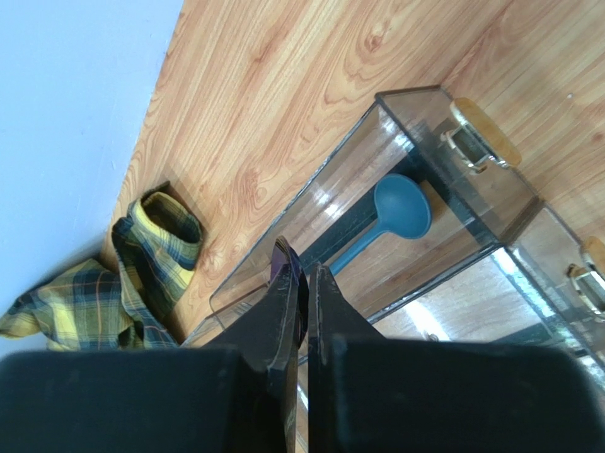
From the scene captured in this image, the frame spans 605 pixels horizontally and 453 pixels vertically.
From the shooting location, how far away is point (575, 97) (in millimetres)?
180

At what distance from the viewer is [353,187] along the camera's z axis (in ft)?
0.901

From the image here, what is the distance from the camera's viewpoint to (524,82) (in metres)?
0.191

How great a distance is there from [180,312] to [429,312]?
0.337m

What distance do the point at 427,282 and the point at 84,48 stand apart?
0.977 ft

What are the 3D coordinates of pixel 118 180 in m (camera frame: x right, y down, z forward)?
(-0.219, -0.055, 0.483)

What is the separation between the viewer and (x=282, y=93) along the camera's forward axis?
0.288 metres

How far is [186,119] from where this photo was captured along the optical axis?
0.369 metres

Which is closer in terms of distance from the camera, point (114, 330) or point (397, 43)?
point (397, 43)

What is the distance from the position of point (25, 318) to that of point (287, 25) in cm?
58.7

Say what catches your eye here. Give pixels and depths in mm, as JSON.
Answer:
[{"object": "teal spoon", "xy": [396, 212], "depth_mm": 240}]

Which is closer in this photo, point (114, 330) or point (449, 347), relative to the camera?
point (449, 347)

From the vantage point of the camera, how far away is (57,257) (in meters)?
0.546

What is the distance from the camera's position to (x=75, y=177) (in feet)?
1.406

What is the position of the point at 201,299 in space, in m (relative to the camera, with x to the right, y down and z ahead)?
(-0.114, 0.082, 0.460)

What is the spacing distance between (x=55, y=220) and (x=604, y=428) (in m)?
0.538

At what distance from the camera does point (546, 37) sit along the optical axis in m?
0.180

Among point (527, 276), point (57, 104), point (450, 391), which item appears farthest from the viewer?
point (57, 104)
